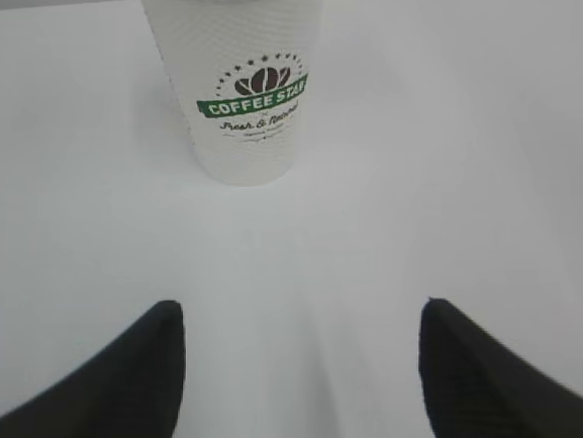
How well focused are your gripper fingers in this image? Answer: They're blurry.
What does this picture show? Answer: A white paper cup with a coffee logo stands on a plain white surface, with two dark gripper fingers in the foreground.
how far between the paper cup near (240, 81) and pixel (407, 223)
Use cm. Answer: 11.6 cm
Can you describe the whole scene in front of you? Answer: Your two dark gripper fingers reach in from the bottom left and bottom right, open and holding nothing. Beyond them, a white cup with a green banner and a coffee bean logo stands on a plain white surface, its top cut off by the edge of the view. Nothing else is on the part of the surface you can see.
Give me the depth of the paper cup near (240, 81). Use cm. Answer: 22.0 cm
